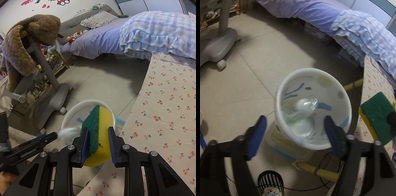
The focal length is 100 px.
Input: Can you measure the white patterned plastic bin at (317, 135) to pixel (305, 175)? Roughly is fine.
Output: Roughly 0.28 meters.
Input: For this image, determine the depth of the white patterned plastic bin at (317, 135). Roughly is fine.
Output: Roughly 0.29 meters.
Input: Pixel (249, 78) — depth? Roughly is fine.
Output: Roughly 0.53 meters.
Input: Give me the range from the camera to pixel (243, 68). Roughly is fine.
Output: Roughly 0.54 meters.
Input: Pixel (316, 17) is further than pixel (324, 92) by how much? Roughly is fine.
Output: Roughly 0.21 meters.
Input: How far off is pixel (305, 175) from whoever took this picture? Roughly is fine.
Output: Roughly 0.39 meters.
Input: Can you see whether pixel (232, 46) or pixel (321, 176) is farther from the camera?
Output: Pixel (232, 46).
